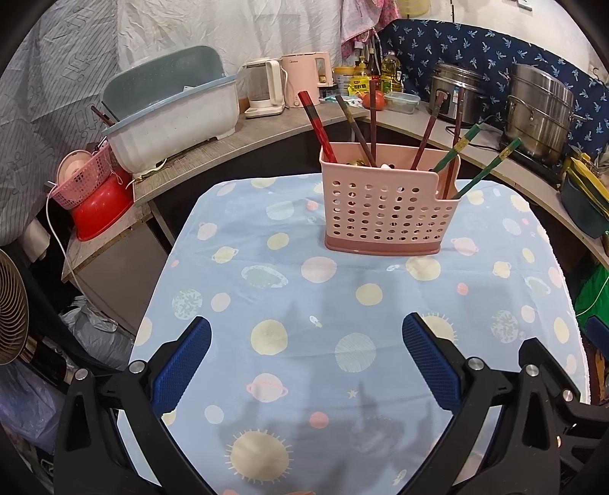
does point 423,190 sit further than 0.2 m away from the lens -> Yes
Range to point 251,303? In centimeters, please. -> I'd say 30.2 cm.
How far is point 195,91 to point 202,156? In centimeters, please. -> Just about 18.1 cm.
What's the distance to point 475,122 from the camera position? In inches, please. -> It's about 27.4 in away.
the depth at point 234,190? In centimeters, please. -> Maybe 46.4 cm.
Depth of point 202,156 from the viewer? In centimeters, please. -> Somewhere near 54.0 cm.
